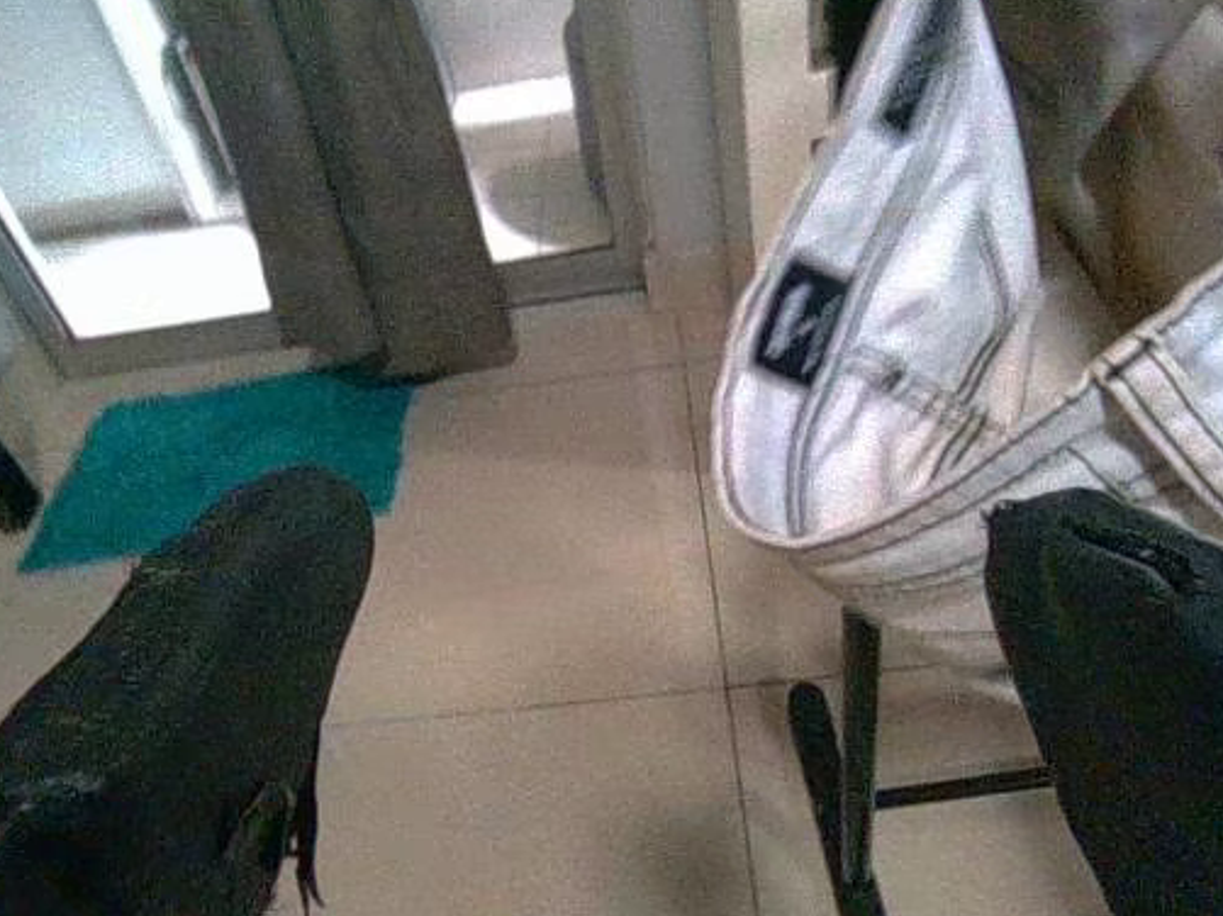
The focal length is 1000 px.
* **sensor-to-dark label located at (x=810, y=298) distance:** 12 in
